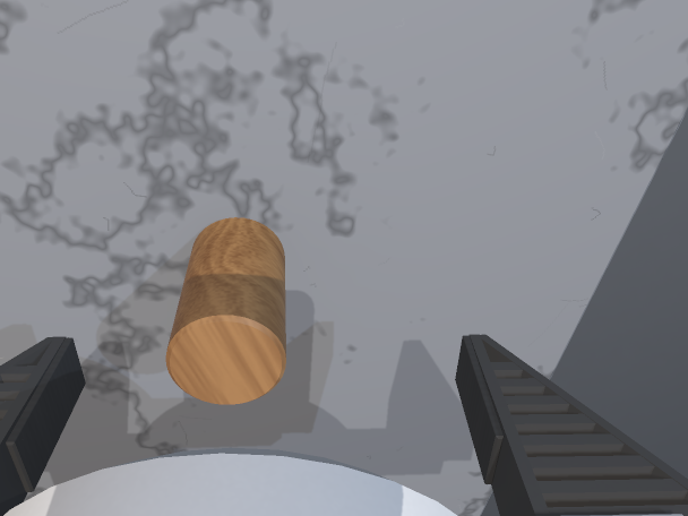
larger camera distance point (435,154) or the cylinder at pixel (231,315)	point (435,154)
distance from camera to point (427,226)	15.9 centimetres
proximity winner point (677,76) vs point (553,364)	point (677,76)
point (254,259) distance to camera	13.6 centimetres
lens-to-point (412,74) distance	13.7 centimetres
